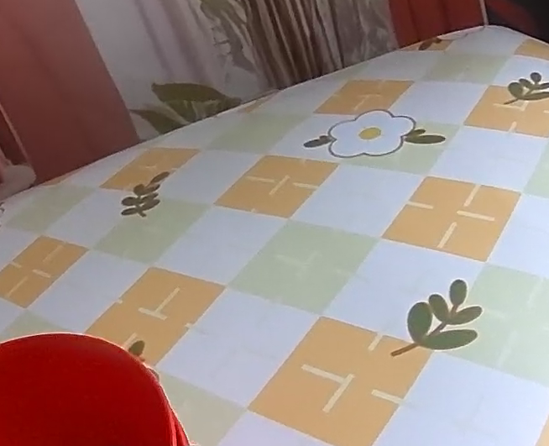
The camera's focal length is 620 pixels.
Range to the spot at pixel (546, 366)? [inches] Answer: 9.1 in.
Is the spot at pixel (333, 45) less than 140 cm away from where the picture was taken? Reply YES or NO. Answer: YES.
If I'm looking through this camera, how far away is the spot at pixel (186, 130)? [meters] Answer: 0.495 m.
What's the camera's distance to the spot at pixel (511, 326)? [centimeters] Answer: 25.2 cm.
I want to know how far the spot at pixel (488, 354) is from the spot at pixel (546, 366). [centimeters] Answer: 2.5 cm.
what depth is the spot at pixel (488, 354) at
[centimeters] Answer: 24.4 cm.
